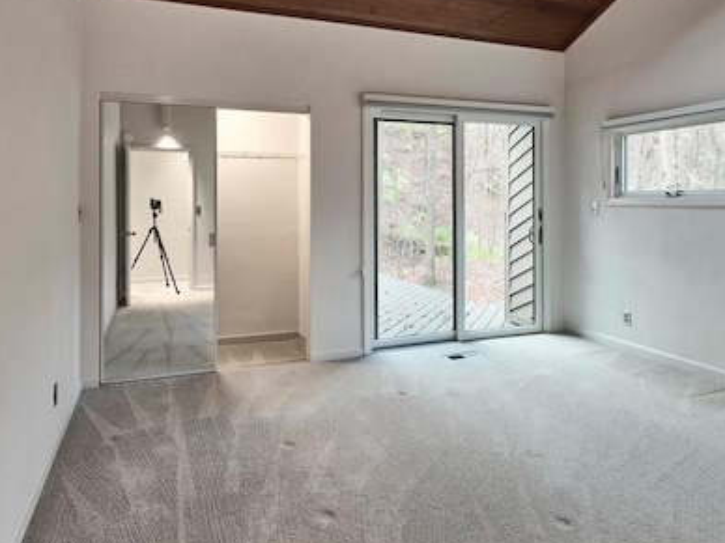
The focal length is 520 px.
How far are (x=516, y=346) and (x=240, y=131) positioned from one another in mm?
3091

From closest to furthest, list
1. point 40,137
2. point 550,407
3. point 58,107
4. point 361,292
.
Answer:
point 40,137 < point 58,107 < point 550,407 < point 361,292

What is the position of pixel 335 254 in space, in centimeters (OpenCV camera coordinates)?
(-23, -14, 421)

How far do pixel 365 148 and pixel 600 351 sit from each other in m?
2.61

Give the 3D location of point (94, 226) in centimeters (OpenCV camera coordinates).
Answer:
(-188, -32, 353)

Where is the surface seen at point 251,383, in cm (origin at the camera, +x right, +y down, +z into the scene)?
(-80, 79, 369)

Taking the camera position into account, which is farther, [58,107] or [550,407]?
[550,407]

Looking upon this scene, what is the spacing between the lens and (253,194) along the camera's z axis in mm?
4679

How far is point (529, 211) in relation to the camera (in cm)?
500

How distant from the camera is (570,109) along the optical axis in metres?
4.91

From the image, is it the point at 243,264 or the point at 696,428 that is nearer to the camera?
the point at 696,428

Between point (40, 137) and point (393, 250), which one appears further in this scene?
point (393, 250)

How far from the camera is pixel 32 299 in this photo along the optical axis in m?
2.08

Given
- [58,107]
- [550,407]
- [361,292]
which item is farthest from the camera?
[361,292]

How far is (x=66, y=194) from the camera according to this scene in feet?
9.47

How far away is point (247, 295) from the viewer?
15.7 feet

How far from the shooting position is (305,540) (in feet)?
6.39

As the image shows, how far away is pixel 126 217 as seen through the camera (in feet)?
12.9

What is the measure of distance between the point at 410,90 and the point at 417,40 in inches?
17.3

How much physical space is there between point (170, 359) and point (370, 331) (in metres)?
1.62

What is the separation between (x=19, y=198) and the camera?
73.5 inches

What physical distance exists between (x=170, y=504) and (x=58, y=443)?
92cm

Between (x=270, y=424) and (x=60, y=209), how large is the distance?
5.38ft
